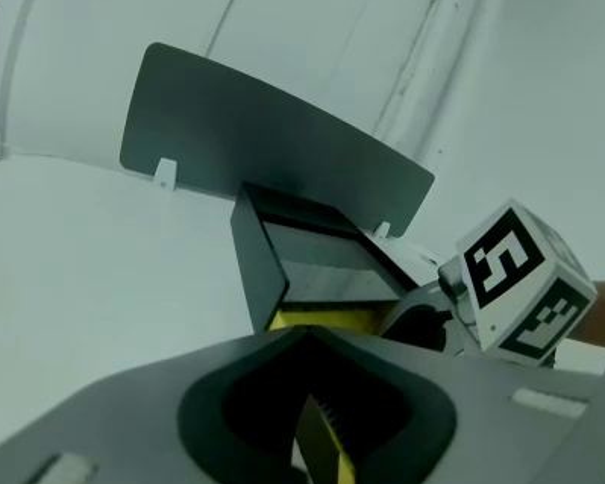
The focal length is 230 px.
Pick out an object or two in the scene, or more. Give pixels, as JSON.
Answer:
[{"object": "thin yellow-edged strip", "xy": [326, 462]}]

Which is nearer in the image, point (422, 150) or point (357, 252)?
point (357, 252)

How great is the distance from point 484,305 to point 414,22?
0.822 metres

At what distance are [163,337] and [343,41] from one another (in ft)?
2.301

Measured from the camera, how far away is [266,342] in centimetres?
9.2

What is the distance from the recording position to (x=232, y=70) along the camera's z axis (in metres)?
0.329

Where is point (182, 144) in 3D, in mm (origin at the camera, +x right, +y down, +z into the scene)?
(-226, -177, 376)

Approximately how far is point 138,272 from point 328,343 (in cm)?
22.3

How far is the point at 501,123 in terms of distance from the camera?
63.0 centimetres

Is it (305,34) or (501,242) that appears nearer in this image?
(501,242)

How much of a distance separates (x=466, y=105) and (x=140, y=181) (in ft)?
3.193

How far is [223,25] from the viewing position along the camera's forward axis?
35.9 cm

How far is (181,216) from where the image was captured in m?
0.349

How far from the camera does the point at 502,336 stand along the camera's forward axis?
99 mm

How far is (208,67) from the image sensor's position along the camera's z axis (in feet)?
1.025

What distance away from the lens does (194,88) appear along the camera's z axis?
0.326m

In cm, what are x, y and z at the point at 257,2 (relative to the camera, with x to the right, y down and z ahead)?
(-10.8, -53.4, 34.8)

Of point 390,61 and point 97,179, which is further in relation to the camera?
point 390,61
